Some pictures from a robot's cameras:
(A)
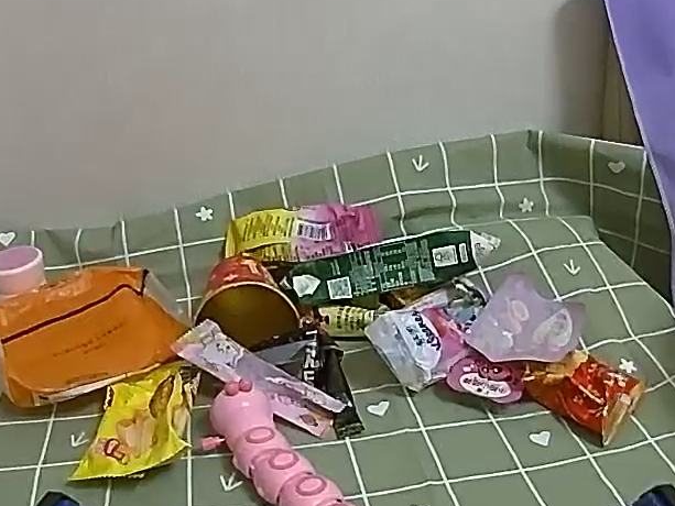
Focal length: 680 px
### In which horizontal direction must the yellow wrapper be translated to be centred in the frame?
Right

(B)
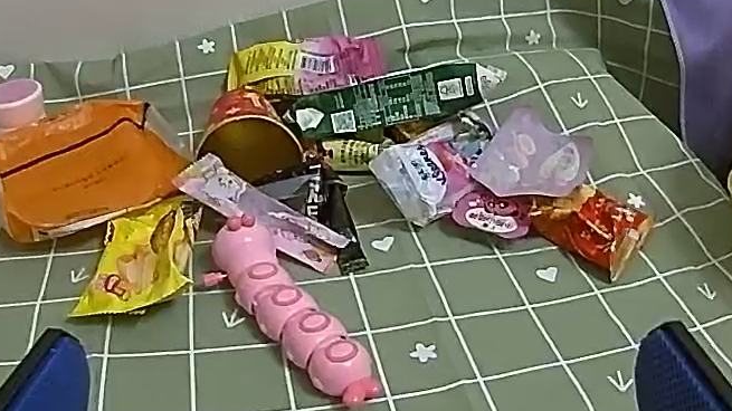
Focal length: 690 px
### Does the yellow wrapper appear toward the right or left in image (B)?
Left

